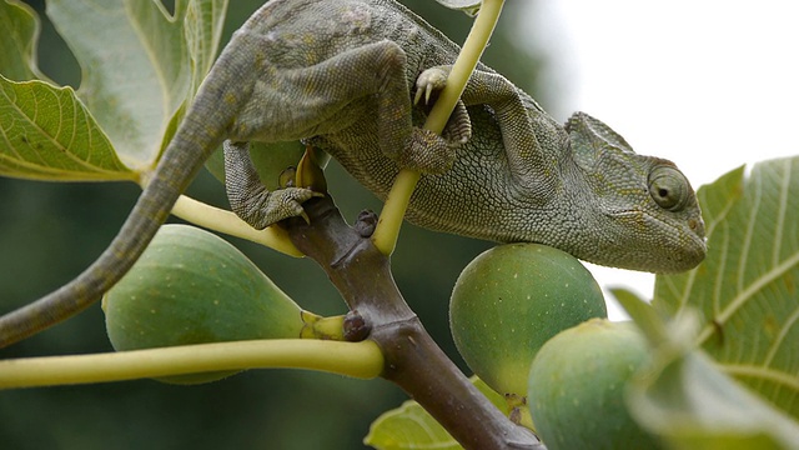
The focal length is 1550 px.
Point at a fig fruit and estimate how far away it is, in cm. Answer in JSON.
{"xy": [195, 298], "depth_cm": 39.3}
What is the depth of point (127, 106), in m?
0.465
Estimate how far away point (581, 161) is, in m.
0.479
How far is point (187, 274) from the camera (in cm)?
39.6
